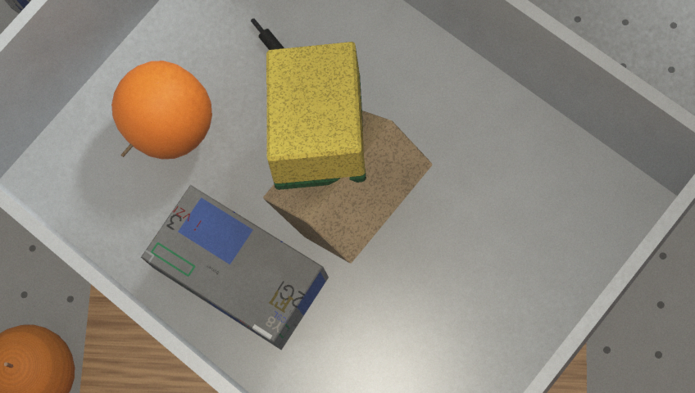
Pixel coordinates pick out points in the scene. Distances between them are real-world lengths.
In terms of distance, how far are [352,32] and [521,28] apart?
154 mm

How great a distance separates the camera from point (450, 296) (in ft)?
2.718

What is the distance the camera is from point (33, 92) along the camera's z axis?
0.842 m

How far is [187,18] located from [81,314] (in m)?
0.227

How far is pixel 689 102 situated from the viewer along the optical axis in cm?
85.2

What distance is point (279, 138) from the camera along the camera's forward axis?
0.763m

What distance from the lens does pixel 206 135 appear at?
0.875 meters

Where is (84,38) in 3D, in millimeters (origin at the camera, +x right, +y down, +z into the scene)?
(-182, -109, 851)

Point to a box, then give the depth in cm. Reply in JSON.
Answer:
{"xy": [236, 266], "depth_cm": 80.9}

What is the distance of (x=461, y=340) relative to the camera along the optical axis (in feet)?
2.690

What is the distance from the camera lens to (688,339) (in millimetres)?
810

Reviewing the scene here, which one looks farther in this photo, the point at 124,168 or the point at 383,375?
the point at 124,168

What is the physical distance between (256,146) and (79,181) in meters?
0.128

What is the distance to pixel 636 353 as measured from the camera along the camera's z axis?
0.810 m

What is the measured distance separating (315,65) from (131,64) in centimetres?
17.1

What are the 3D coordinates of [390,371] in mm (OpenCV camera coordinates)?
(29, 116, 819)
